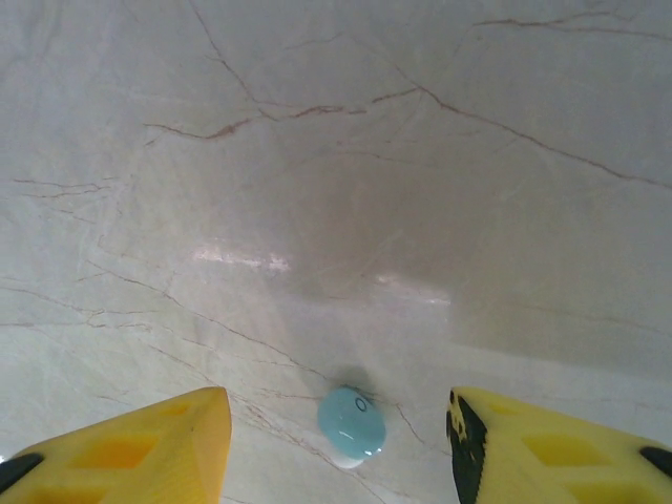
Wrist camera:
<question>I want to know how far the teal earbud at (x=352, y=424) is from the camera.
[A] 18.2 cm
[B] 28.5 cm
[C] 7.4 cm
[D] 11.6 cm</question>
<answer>D</answer>
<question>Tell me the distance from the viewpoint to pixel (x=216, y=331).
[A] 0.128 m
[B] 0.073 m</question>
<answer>A</answer>
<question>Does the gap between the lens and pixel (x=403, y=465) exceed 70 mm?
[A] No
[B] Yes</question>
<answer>B</answer>
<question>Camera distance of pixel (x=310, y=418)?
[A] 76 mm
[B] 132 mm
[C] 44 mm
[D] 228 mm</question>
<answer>B</answer>
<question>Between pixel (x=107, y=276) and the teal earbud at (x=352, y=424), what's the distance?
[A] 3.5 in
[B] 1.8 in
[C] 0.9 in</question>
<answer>A</answer>
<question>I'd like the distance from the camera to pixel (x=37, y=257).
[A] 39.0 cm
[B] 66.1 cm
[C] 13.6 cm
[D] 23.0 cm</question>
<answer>C</answer>
